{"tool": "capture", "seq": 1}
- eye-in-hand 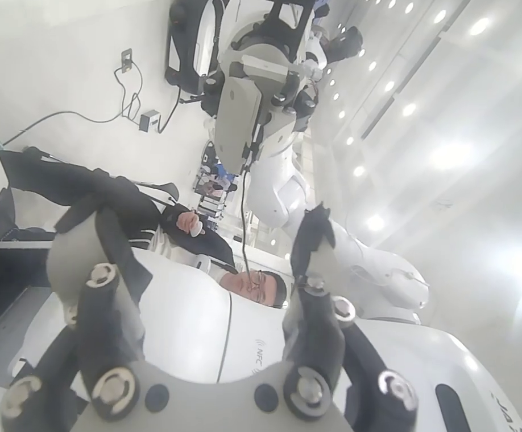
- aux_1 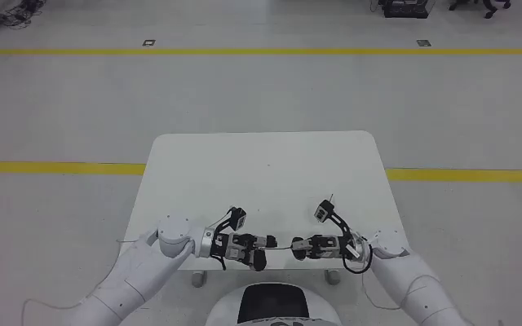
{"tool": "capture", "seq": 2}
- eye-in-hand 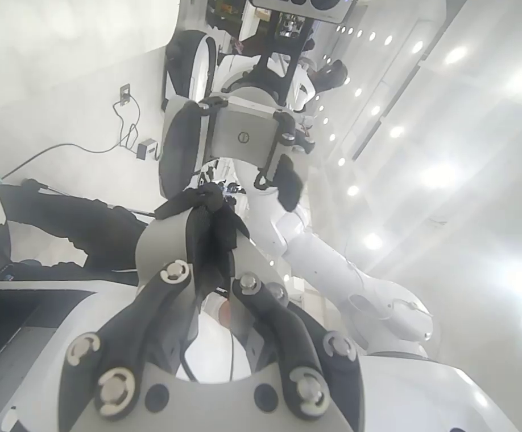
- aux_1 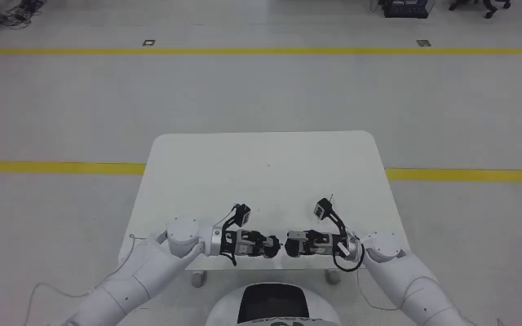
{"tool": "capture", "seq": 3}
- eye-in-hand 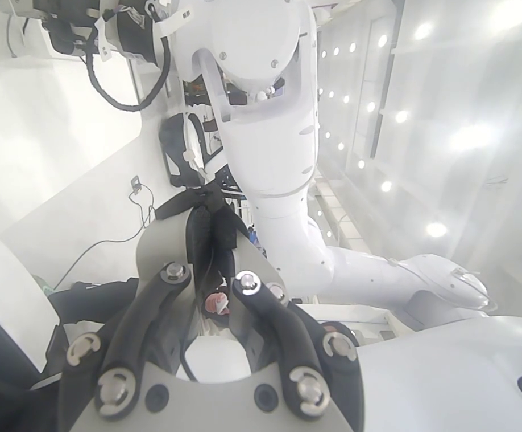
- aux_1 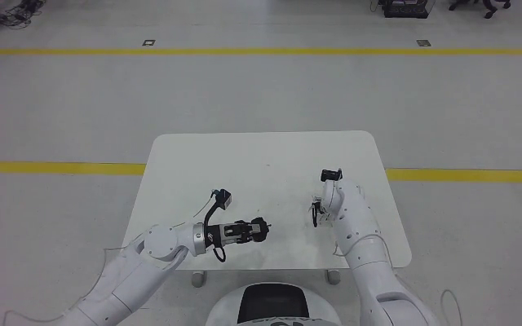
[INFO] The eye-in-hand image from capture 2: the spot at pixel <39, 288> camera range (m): 0.35
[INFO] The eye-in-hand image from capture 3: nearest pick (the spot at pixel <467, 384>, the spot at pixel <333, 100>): spot at pixel <467, 384>
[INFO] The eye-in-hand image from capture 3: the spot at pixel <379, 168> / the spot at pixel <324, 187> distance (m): 1.33
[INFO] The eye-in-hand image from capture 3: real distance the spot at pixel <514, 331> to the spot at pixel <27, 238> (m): 1.33
